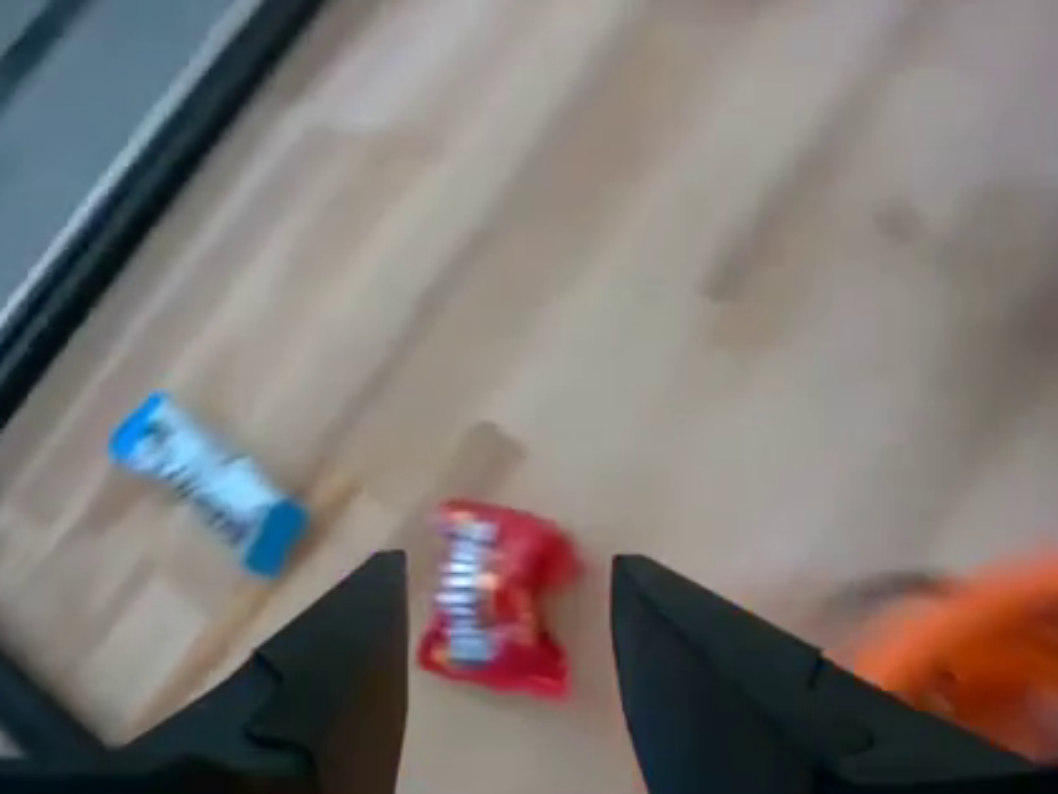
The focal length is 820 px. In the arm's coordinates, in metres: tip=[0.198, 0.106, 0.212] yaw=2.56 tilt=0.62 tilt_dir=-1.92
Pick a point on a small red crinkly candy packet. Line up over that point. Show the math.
Small red crinkly candy packet: at (494, 591)
Going straight down, the gripper lands at: (558, 633)
Offset right in the image ≈ -0.022 m
Offset up in the image ≈ 0.015 m
Image right, in the arm's axes = (cos(yaw), sin(yaw)) = (cos(2.56), sin(2.56)) = (-0.836, 0.549)
Image up, in the arm's axes = (-sin(yaw), cos(yaw)) = (-0.549, -0.836)
Move = offset right × image right + offset up × image up = -0.022 × (-0.836, 0.549) + 0.015 × (-0.549, -0.836) = (0.010, -0.025) m
Target = tip + move = (0.198, 0.106) + (0.010, -0.025) = (0.208, 0.081) m
Distance to move = √(0.010² + (-0.025)²) = 0.027 m
Lined up already (within 0.02 m)? 0.027 ≥ 0.02, so no
